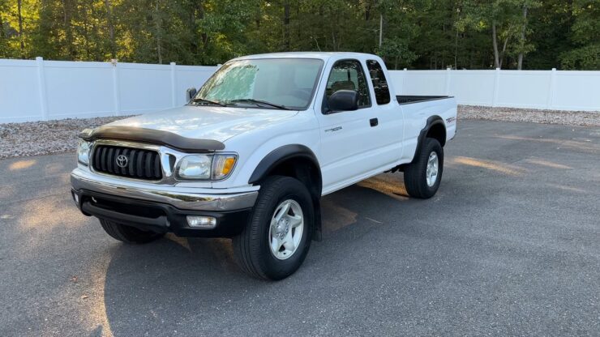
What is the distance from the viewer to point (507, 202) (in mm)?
6395

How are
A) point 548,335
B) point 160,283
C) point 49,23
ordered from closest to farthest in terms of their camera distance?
point 548,335, point 160,283, point 49,23

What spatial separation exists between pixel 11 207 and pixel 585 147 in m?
12.2

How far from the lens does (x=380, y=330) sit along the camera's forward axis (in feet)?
10.3

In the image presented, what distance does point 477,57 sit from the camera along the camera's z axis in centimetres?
4353

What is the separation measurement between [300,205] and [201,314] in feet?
4.00

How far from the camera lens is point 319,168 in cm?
427

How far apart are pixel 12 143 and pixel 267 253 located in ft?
33.3

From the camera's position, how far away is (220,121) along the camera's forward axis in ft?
12.8

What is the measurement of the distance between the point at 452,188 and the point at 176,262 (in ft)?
15.2

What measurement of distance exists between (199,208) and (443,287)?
2.05 metres

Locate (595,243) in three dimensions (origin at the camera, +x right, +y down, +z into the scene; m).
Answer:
(3.04, 0.77, 4.79)

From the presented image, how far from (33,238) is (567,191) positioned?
720 cm

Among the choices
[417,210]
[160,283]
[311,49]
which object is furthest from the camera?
[311,49]

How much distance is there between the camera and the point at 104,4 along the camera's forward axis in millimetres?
26062

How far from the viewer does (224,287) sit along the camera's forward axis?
3.82 m

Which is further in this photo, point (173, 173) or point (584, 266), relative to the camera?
point (584, 266)

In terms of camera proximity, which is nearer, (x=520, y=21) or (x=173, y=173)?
(x=173, y=173)

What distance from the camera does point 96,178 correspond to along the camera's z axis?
3781 millimetres

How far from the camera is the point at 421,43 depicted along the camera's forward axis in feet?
137

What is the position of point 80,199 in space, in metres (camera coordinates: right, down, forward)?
(-1.85, 0.26, 3.91)

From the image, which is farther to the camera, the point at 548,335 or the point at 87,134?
the point at 87,134

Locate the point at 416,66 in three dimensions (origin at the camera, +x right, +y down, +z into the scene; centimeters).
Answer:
(1157, -1020, 4625)
